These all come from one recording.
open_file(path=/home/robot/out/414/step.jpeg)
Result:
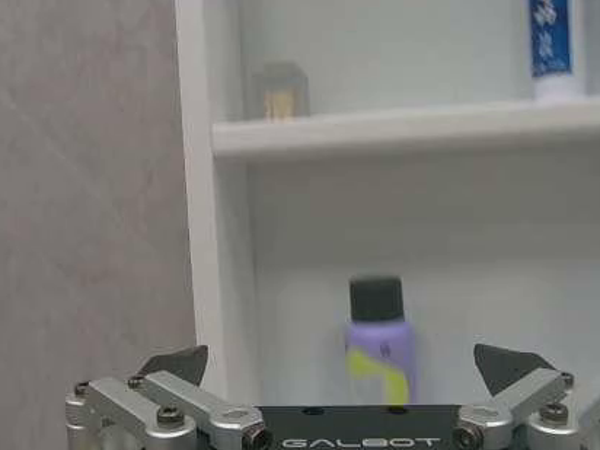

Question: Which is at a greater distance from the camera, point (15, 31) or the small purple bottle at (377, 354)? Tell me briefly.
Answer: Point (15, 31) is further away.

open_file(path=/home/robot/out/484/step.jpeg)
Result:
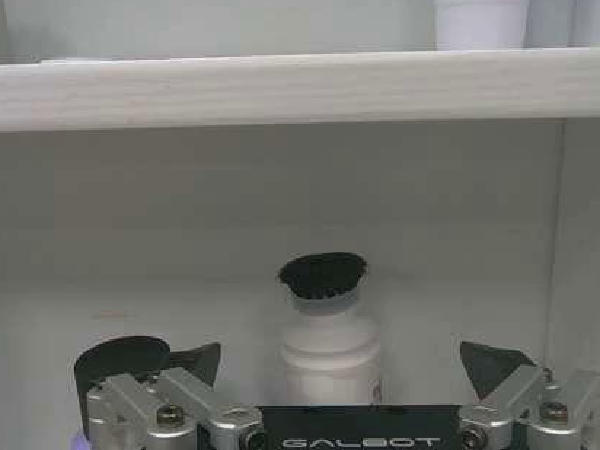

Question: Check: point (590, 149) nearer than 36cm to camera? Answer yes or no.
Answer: yes

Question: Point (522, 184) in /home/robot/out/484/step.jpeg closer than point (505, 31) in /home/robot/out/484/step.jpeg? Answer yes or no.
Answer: no

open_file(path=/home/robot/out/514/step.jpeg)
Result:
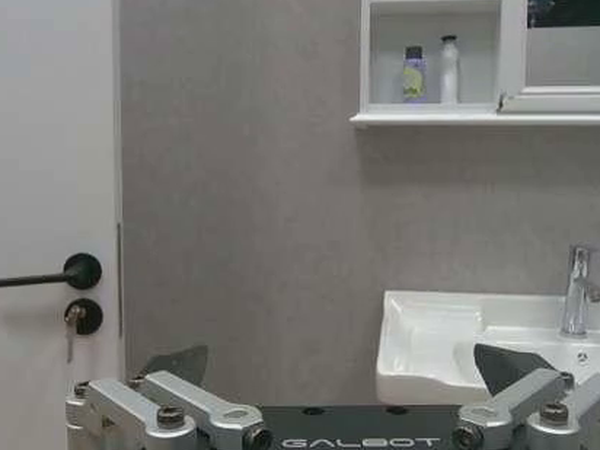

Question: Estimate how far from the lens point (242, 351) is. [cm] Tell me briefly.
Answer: The depth is 137.1cm.

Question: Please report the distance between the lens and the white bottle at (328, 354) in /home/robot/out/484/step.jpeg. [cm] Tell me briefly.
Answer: I'd estimate 20.5cm.

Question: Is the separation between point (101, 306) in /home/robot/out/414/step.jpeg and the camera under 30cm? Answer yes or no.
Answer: no

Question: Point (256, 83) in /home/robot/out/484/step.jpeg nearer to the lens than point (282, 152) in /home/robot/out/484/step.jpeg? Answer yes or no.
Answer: yes

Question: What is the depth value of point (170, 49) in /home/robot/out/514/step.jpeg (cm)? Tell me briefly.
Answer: Approximately 133.5cm.

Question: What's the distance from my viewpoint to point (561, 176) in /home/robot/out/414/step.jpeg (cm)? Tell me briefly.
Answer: Roughly 40.0cm from the viewpoint.

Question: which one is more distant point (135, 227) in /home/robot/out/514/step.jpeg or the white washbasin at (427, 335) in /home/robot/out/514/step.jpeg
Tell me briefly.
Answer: Point (135, 227) in /home/robot/out/514/step.jpeg is further away.

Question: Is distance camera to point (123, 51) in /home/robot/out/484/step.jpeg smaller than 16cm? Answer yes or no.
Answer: no

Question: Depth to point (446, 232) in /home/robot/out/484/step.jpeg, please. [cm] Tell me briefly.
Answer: Point (446, 232) in /home/robot/out/484/step.jpeg sits about 24.6cm away.

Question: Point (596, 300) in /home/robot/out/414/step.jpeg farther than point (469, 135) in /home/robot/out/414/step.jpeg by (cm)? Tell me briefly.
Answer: My estimate is 7.2cm.

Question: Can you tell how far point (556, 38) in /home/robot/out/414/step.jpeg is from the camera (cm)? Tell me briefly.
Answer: About 36.5cm from the camera.

